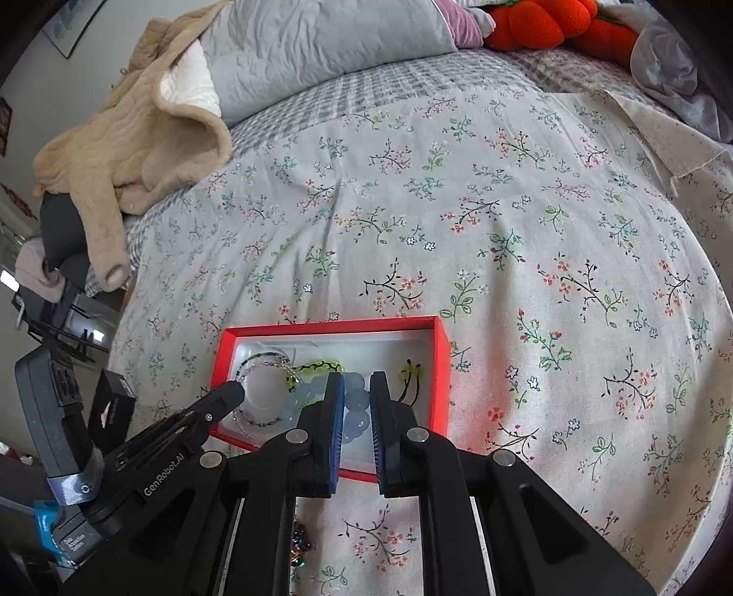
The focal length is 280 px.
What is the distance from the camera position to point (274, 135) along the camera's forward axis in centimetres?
40.5

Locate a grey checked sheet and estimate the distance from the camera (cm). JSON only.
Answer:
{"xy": [366, 92], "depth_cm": 38.3}

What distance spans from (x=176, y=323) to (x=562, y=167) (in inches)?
21.64

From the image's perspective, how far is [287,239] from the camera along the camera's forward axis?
33.6 centimetres

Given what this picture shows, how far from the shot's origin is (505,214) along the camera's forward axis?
0.22 m

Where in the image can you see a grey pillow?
(320,41)

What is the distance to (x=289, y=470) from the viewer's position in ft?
0.21

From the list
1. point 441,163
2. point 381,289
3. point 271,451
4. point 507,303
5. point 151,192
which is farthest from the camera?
point 151,192

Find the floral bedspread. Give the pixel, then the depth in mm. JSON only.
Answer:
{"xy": [481, 220], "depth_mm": 230}

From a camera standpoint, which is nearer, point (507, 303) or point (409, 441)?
point (409, 441)

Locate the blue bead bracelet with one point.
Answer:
(352,404)

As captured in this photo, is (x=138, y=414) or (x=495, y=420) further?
(x=138, y=414)

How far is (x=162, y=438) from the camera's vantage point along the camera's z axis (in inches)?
4.56

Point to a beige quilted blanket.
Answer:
(133, 137)

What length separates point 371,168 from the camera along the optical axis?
33.7 cm

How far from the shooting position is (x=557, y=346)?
0.17 m

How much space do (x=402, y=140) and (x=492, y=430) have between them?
1.110 feet

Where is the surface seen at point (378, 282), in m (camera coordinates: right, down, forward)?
(0.017, -0.024, 0.244)

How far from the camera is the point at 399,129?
31.3 cm

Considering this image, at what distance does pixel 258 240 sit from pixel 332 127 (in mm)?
199

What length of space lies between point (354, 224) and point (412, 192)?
75 millimetres

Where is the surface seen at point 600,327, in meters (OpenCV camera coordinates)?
(0.182, 0.013, 0.153)
